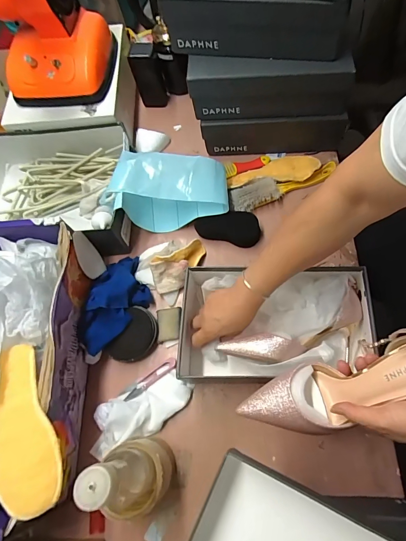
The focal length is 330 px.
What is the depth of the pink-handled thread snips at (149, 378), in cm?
55.1
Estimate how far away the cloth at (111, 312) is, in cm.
56.7
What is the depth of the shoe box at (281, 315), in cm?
54.7
